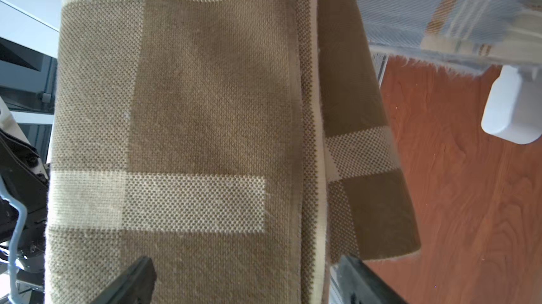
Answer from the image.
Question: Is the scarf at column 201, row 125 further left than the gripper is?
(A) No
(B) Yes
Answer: B

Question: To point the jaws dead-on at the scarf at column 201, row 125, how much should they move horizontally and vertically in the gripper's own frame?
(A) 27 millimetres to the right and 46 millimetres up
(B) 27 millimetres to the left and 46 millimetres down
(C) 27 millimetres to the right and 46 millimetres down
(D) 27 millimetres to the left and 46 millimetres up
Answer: D

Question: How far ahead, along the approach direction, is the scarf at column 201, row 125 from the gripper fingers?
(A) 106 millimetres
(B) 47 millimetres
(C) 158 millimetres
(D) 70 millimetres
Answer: B

